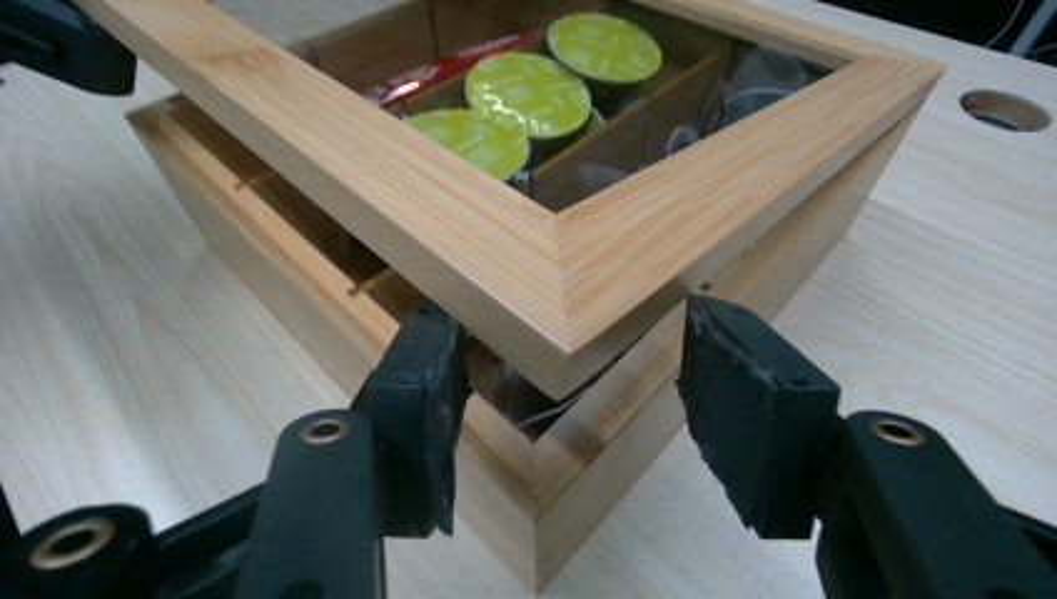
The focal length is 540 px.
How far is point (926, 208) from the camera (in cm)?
28.5
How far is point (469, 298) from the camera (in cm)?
8.4
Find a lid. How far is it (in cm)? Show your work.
Pixel: (522, 91)
Edges: (477, 65), (585, 121)
Size in the image = √((585 − 477)² + (121 − 65)²) = 122 px
Real size ≈ 5.3 cm
Distance = focal length × real size ÷ size in the image = 540 × 5.3 ÷ 122 = 23.5 cm
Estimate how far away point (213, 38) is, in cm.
15.4
